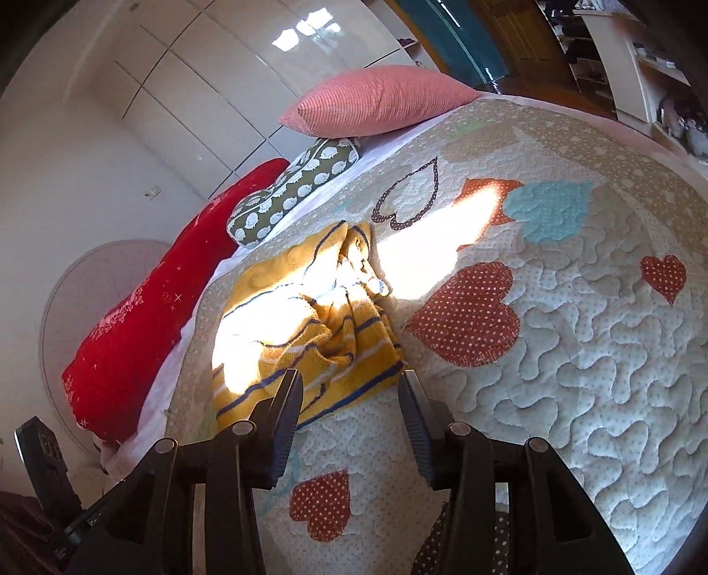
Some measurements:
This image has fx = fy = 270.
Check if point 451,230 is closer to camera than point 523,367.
No
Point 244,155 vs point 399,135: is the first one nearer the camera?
No
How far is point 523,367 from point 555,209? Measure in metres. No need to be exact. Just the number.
0.14
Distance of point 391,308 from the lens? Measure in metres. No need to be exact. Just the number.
0.24
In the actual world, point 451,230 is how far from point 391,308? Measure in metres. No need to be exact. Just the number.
0.10
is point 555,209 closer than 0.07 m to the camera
No
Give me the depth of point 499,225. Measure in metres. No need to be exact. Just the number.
0.21
